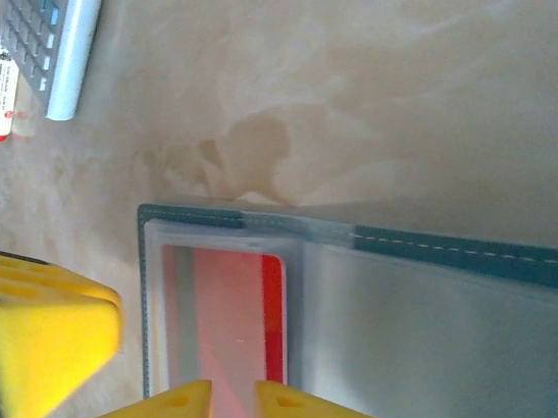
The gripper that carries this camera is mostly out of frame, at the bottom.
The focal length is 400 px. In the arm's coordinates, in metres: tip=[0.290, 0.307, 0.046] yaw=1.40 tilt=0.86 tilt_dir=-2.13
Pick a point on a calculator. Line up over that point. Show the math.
Calculator: at (46, 35)
Spot straight below the gripper: (319, 357)
Offset right in the picture ≈ -0.136 m
Offset up in the picture ≈ 0.119 m
Picture right, in the arm's axes = (cos(yaw), sin(yaw)) = (cos(1.40), sin(1.40)) = (0.170, 0.985)
Picture up, in the arm's axes = (-sin(yaw), cos(yaw)) = (-0.985, 0.170)
Move = offset right × picture right + offset up × picture up = -0.136 × (0.170, 0.985) + 0.119 × (-0.985, 0.170) = (-0.140, -0.114) m
Target = tip + move = (0.290, 0.307) + (-0.140, -0.114) = (0.150, 0.193) m
Length of the move = √((-0.140)² + (-0.114)²) = 0.181 m
Lined up to begin with (within 0.02 m)? 0.181 ≥ 0.02, so no
